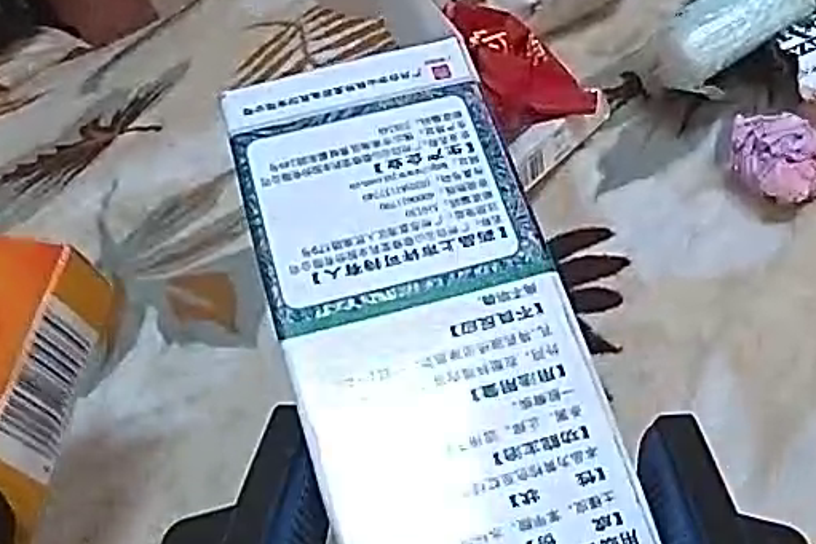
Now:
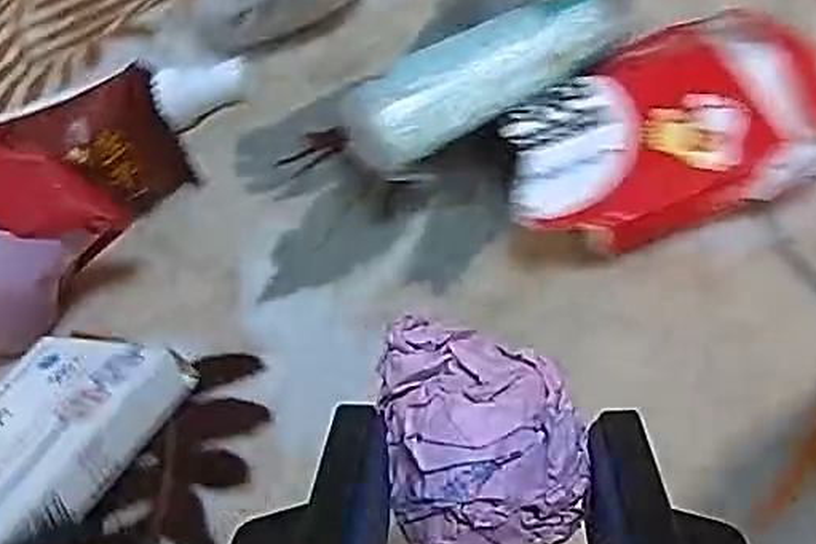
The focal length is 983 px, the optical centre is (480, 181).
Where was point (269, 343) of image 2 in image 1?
[612, 218]
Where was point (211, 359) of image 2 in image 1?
[567, 235]
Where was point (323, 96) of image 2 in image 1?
[609, 64]
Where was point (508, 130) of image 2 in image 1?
[781, 44]
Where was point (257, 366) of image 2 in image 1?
[608, 233]
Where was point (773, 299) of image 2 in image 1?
out of view
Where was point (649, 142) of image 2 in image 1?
out of view
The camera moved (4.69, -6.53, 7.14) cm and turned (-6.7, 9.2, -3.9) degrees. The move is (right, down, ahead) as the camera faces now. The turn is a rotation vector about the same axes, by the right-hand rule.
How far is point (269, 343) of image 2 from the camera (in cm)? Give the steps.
Match in image 1: (612, 218)
Lens distortion: small
Without the rotation = (612, 218) rotated by (6.7, -9.2, 3.9) degrees = (455, 106)
Parallax in y = 106 - 343 = -237 px
Pixels from centre = 106 - 181 = -75 px
Depth = (focal length * move down - pixels from centre * move ahead) / parallax = (983 * (-6.53) - (-75) * 7.14) / (-237) = (-6418.99 - (-535.5)) / (-237) = -5883.49 / (-237) = 24.8 cm
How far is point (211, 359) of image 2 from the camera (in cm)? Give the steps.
Match in image 1: (567, 235)
Lens distortion: too large to triangulate
Depth by eye ≈ 24.4 cm
